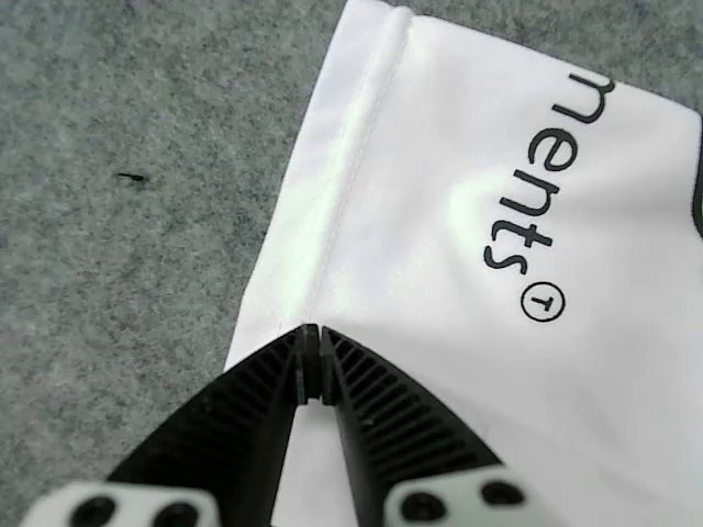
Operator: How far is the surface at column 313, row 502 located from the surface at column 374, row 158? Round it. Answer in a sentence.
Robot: It comes to 10 centimetres.
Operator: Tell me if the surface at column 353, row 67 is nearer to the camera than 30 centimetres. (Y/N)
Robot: Y
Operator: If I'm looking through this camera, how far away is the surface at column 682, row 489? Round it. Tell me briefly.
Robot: Depth: 13 centimetres.
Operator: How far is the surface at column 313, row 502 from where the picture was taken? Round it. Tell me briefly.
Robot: About 14 centimetres from the camera.
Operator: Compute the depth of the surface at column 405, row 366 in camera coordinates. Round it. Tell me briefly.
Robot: Around 13 centimetres.
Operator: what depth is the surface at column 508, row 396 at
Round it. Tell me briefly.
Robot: Somewhere near 13 centimetres.
